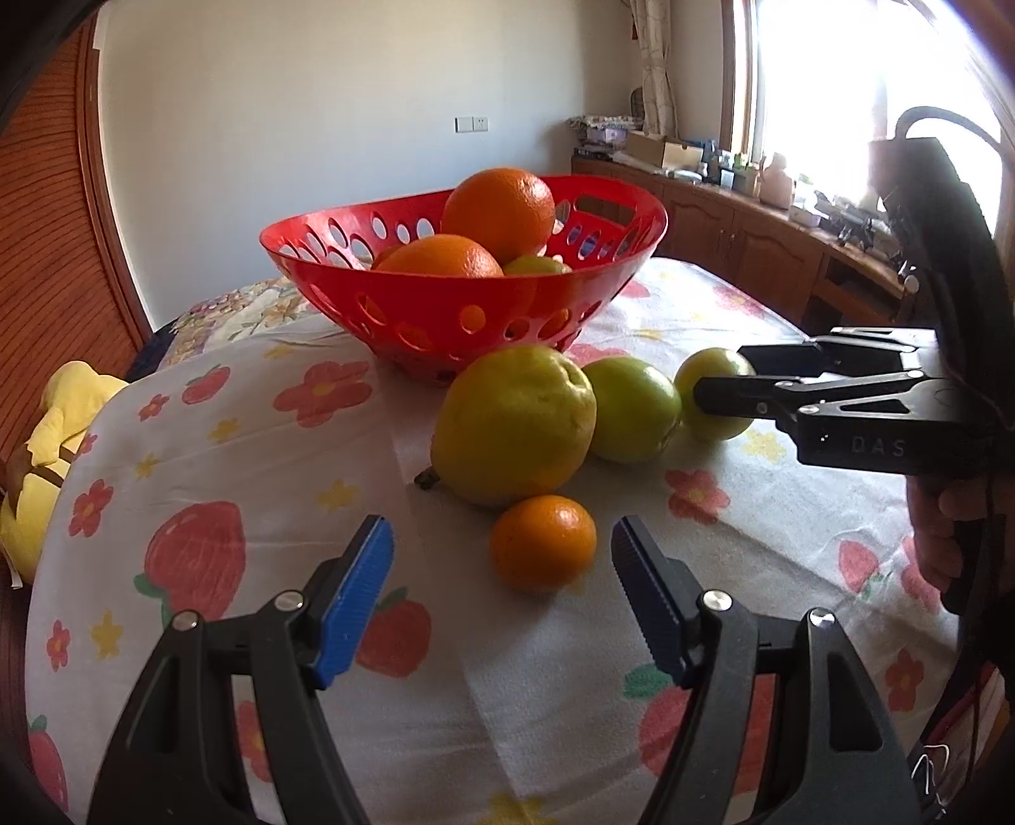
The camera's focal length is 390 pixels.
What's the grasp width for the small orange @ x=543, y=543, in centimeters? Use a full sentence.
To grasp the small orange @ x=543, y=543, the gripper must open about 3.8 cm.

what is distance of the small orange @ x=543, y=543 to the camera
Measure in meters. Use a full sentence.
In camera coordinates, the small orange @ x=543, y=543 has a depth of 0.120 m.

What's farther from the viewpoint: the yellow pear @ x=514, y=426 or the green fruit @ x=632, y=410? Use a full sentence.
Of the yellow pear @ x=514, y=426 and the green fruit @ x=632, y=410, the more distant from the viewpoint is the green fruit.

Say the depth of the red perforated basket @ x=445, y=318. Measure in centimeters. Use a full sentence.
The estimated depth of the red perforated basket @ x=445, y=318 from the camera is 14.8 cm.

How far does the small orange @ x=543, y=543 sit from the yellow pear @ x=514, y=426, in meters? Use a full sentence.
A string stretched from the yellow pear @ x=514, y=426 to the small orange @ x=543, y=543 would measure 0.039 m.

